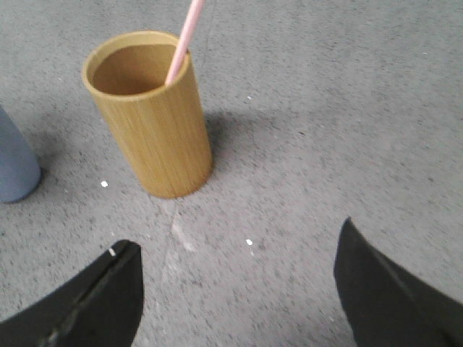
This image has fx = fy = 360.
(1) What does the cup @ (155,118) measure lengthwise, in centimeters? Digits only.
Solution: 15.0
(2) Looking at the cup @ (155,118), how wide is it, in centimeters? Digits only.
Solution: 7.6
